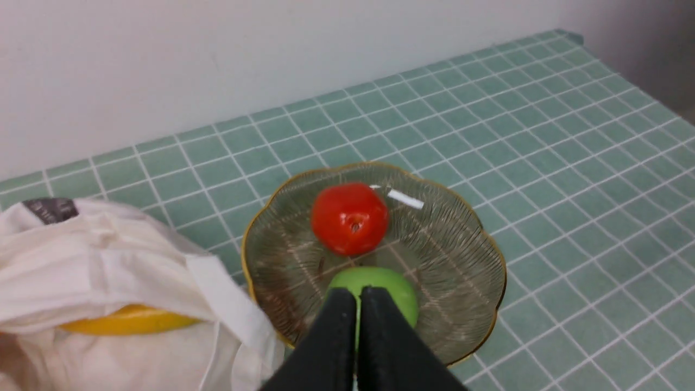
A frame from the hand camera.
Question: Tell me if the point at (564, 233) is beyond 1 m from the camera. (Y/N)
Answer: N

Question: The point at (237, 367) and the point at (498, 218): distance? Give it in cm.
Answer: 35.3 cm

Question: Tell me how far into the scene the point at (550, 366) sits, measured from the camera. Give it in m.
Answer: 0.454 m

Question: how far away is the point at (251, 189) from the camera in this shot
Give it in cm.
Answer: 56.5 cm

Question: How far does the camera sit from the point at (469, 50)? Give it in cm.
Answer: 80.5 cm

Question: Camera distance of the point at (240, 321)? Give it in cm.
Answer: 33.1 cm

